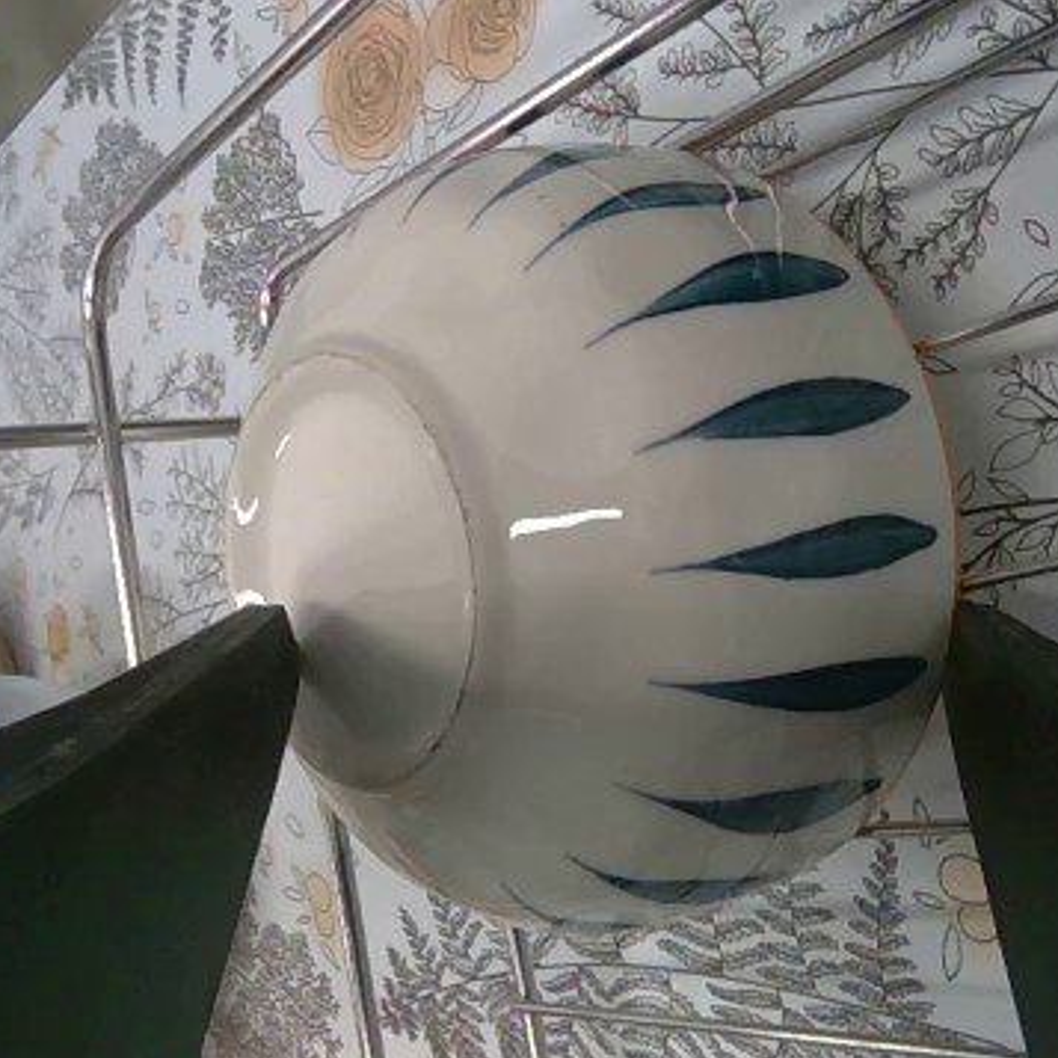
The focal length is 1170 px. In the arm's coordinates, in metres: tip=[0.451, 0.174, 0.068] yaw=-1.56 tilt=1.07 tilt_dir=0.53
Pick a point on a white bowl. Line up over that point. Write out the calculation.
White bowl: pixel (591, 514)
Going straight down, the gripper lands at: (618, 633)
Offset right in the picture ~ 0.017 m, after correcting for the viewing angle (in raw pixels, the point is left of the landing spot)
Offset up in the picture ~ 0.017 m
Picture right, in the arm's axes = (cos(yaw), sin(yaw)) = (cos(-1.56), sin(-1.56)) = (0.011, -1.000)
Picture up, in the arm's axes = (-sin(yaw), cos(yaw)) = (1.000, 0.011)
Move = offset right * picture right + offset up * picture up = 0.017 * (0.011, -1.000) + 0.017 * (1.000, 0.011) = (0.017, -0.017) m
Goal = tip + move = (0.451, 0.174) + (0.017, -0.017) = (0.468, 0.157) m
Distance to move = sqrt(0.017**2 + (-0.017)**2) = 0.024 m
Lined up already (within 0.02 m)? 0.024 >= 0.02, so no
